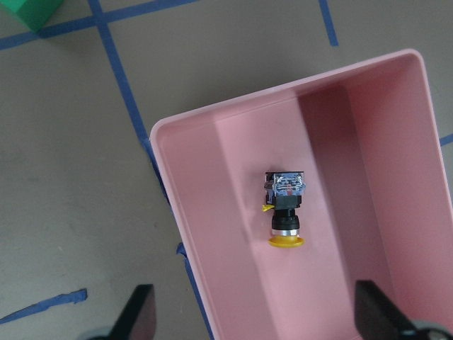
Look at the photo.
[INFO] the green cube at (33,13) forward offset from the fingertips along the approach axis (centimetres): 12.9
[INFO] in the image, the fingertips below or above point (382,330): above
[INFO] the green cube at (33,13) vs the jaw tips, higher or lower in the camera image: higher
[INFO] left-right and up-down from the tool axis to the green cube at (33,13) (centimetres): left by 17.5, up by 17.6
